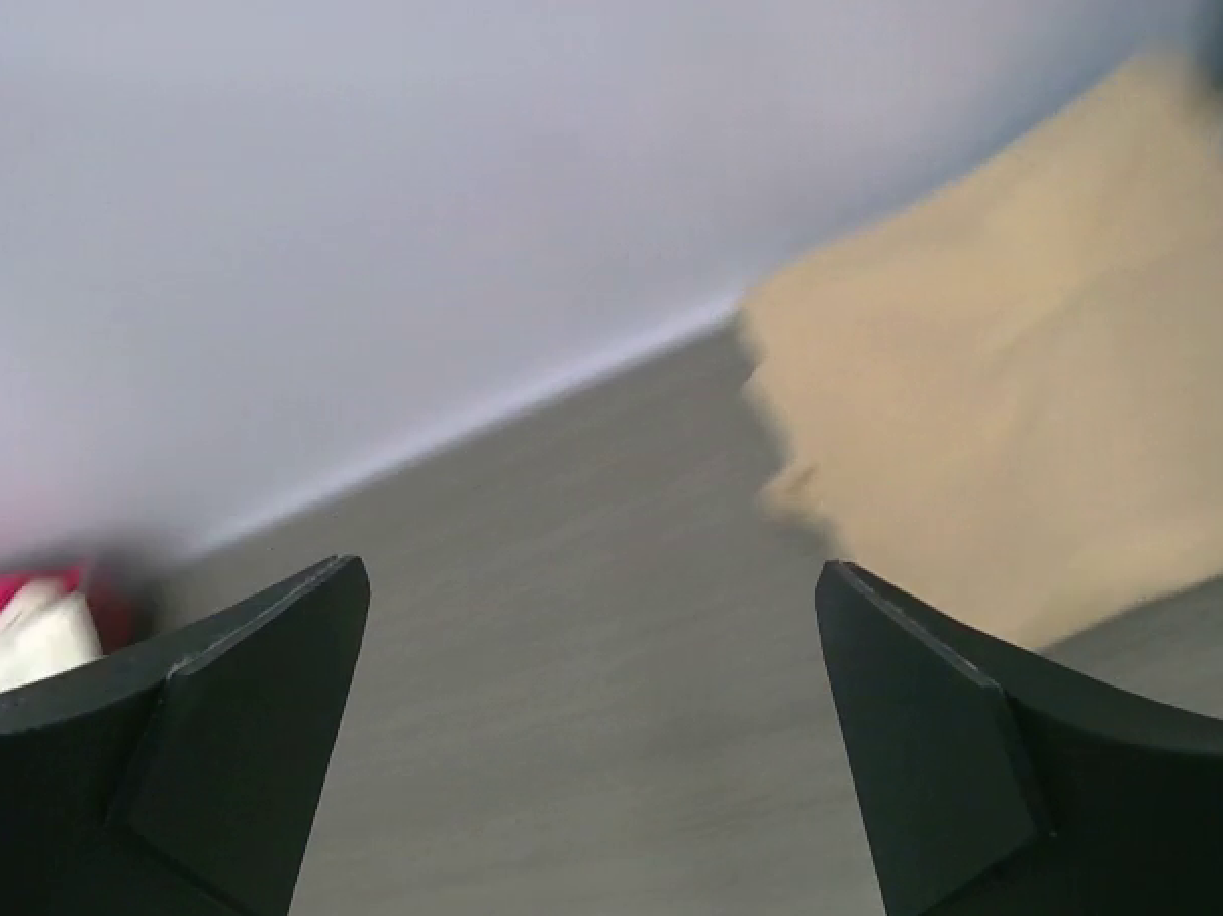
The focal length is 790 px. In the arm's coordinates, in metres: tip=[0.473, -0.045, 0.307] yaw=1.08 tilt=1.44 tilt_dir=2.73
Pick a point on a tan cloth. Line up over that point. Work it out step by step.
Tan cloth: at (997, 383)
Spot straight below the gripper: (898, 801)
Error right in the picture: about 0.088 m
Error up in the picture: about 0.173 m
Picture right, in the arm's axes = (cos(yaw), sin(yaw)) = (cos(1.08), sin(1.08)) = (0.471, 0.882)
Picture up, in the arm's axes = (-sin(yaw), cos(yaw)) = (-0.882, 0.471)
Move = error right * picture right + error up * picture up = 0.088 * (0.471, 0.882) + 0.173 * (-0.882, 0.471) = (-0.111, 0.159) m
Target = tip + move = (0.473, -0.045) + (-0.111, 0.159) = (0.362, 0.114) m
Distance to move = sqrt((-0.111)^2 + 0.159^2) = 0.194 m
Lined up before the move (within 0.02 m)? 0.194 >= 0.02, so no
